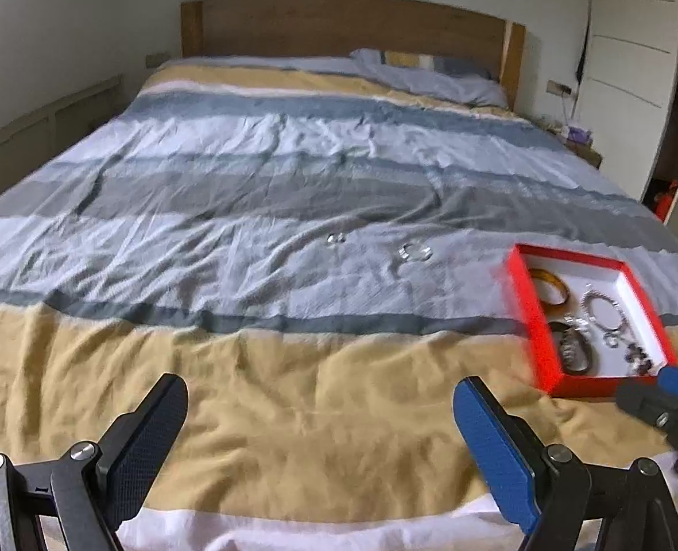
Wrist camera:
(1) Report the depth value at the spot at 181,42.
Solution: The spot at 181,42 sits 152.7 cm from the camera.
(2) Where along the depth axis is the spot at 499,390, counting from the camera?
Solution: From the lens, the spot at 499,390 is about 28.0 cm away.
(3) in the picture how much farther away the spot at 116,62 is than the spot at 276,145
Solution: Measured from the camera, the spot at 116,62 sits behind the spot at 276,145 by 79.5 cm.
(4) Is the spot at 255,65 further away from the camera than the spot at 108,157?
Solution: Yes.
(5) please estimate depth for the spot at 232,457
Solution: In camera coordinates, the spot at 232,457 has a depth of 21.7 cm.
